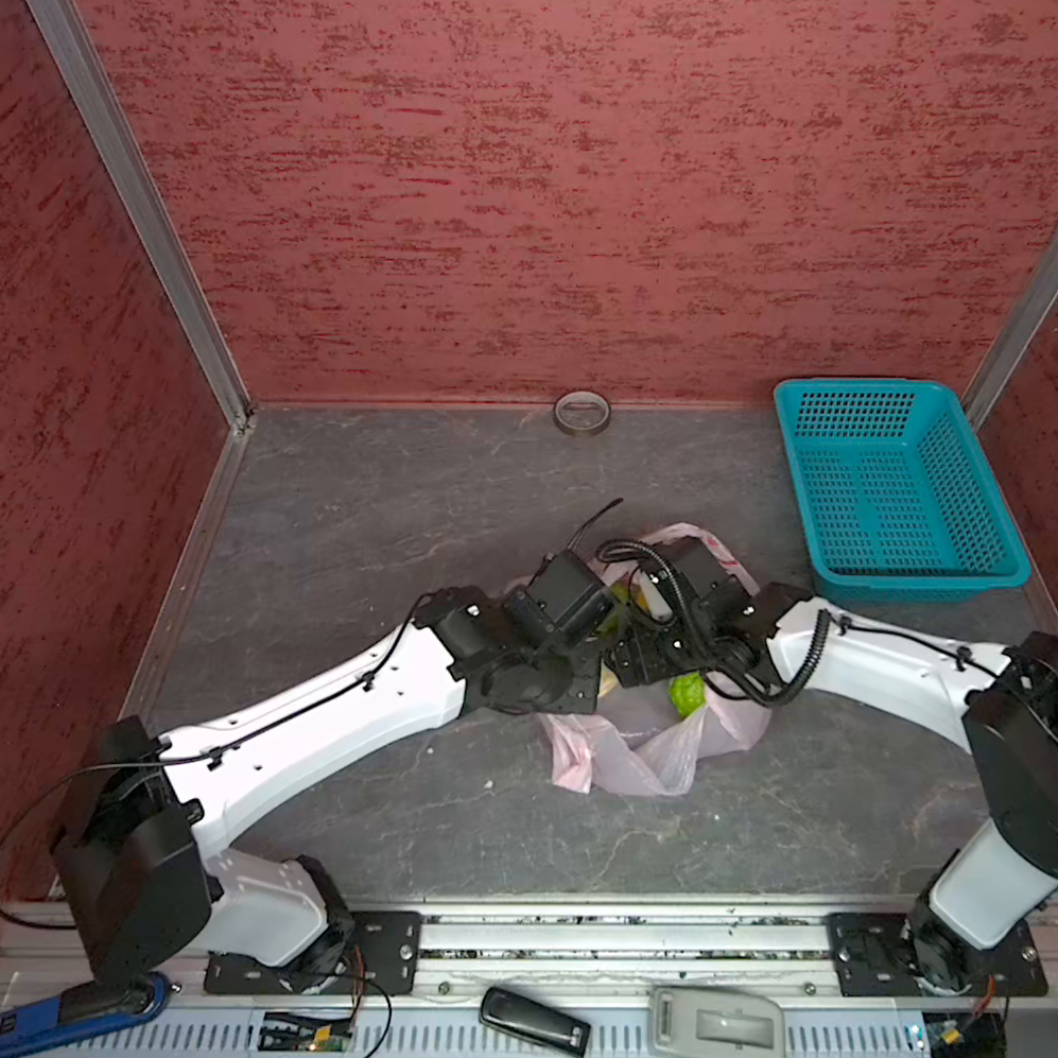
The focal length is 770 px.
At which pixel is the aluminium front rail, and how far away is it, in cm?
(534, 953), 76.5 cm
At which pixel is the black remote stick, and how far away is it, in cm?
(502, 1009), 68.9 cm
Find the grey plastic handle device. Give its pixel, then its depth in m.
(743, 1030), 0.694 m
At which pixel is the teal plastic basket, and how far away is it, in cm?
(900, 499), 113.0 cm
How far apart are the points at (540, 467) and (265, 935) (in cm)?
71.0
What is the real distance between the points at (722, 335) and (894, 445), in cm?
31.6
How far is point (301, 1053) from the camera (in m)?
0.731
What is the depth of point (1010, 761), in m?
0.472
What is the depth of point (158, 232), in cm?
100.4
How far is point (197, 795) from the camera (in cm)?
42.1
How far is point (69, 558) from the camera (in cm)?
85.4
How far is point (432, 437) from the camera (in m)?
1.205
